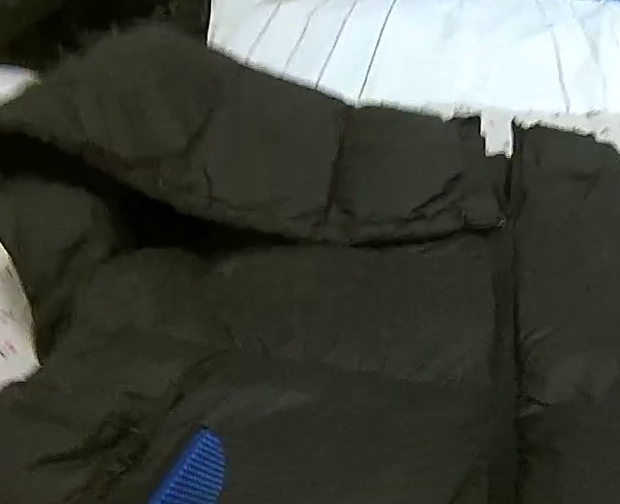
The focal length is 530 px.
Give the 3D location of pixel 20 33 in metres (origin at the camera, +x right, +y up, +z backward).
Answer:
(-0.349, 0.247, -0.507)

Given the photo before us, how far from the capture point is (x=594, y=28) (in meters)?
0.67

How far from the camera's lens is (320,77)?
2.057 feet

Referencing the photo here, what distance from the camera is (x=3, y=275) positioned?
358mm

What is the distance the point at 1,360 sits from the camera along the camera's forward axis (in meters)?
0.30

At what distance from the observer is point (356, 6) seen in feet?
2.42

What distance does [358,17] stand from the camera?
2.341 feet

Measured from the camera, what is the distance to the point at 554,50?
0.64m

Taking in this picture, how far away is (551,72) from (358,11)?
29.6cm

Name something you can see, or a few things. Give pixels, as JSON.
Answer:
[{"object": "black puffer jacket", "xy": [435, 326]}]

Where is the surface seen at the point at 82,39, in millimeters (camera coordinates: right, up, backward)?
(-289, 254, -566)

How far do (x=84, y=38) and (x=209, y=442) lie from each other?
60.4 centimetres

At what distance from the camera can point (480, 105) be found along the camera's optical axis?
0.57 metres
